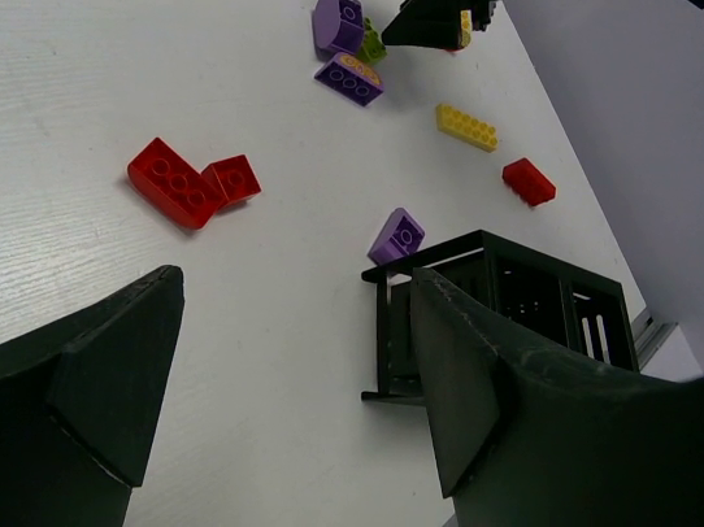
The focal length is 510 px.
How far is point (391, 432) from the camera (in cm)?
41.3
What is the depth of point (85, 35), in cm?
36.8
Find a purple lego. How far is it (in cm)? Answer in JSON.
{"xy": [402, 235], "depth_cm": 47.2}
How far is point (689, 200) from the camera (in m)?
0.739
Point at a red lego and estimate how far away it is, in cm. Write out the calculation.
Location: (520, 175)
Opposite edges: (509, 163), (546, 201)
Apparent size = √((546 − 509)² + (201 − 163)²) = 53 px
Physical size ≈ 6.8 cm
Depth = focal length × physical size ÷ apparent size = 510 × 6.8 ÷ 53 = 65.4 cm
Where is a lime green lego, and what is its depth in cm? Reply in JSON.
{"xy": [372, 52], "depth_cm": 52.7}
